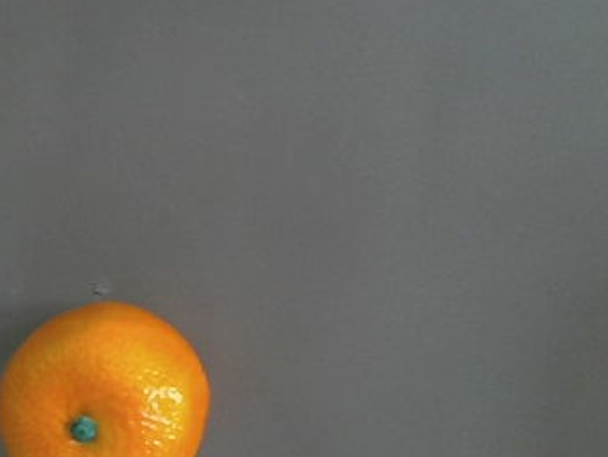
**How much distance separates the camera from pixel (375, 187)? Answer in meters.**
0.312 meters.

**From this vantage point, how far off is pixel (61, 266)? Answer in meters.**
0.317 meters.

**Quick one: depth of pixel (128, 432)? Answer in meters.**
0.261 meters.

**Where along the depth axis is pixel (357, 337), counting from the camera? Answer in meters.**
0.314 meters.

**Tell me how far it is between pixel (128, 432) and pixel (61, 266). Answer in meters.**
0.085 meters.

**pixel (6, 63) further than 0.51 meters from cam
Reply YES or NO.**
NO.

